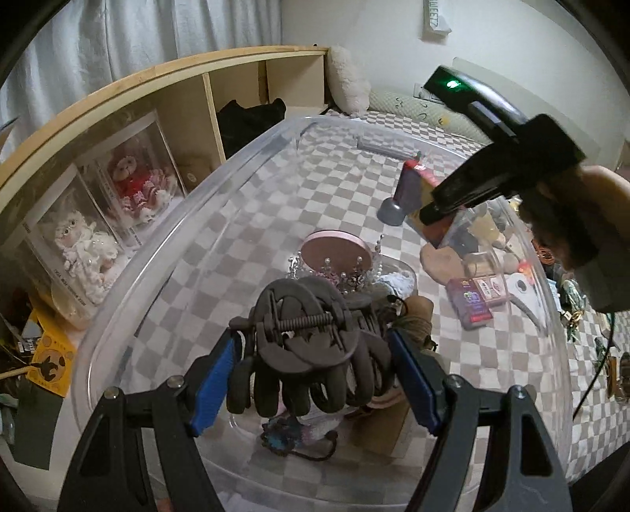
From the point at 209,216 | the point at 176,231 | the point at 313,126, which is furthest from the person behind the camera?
the point at 313,126

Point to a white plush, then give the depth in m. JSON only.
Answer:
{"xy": [349, 79], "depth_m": 0.736}

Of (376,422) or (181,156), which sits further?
(181,156)

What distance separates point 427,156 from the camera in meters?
0.274

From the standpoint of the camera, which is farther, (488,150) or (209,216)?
(209,216)

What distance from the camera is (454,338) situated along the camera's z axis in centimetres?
30.7

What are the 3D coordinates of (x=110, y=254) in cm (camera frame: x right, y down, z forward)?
(-31.7, -2.3, 27.9)

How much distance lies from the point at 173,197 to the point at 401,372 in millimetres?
485

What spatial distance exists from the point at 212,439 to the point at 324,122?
41.4 centimetres

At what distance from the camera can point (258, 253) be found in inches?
15.08

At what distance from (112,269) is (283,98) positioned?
95.3 cm

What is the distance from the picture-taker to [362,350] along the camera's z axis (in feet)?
0.323

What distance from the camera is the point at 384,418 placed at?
20.2cm

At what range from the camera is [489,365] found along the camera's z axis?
0.274 metres

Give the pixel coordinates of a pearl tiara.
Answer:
[335, 276]

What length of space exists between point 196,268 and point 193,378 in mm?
322

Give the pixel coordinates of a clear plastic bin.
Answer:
(221,166)

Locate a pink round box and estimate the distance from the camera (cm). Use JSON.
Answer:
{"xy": [337, 252], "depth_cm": 30.9}

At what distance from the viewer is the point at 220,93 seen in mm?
599

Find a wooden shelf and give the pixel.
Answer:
(134,99)

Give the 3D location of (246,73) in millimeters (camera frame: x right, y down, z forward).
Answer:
(-250, -745, 667)

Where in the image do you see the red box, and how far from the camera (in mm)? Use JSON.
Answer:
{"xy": [423, 177], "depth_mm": 166}

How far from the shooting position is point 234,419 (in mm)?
228
